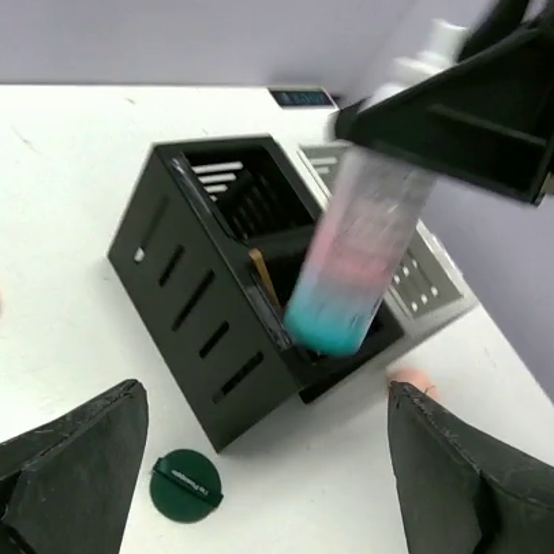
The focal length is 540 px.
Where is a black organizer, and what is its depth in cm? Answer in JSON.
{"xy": [210, 201], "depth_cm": 35.0}
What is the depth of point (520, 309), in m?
0.710
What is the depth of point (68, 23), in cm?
46.4
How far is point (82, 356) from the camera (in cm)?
39.4
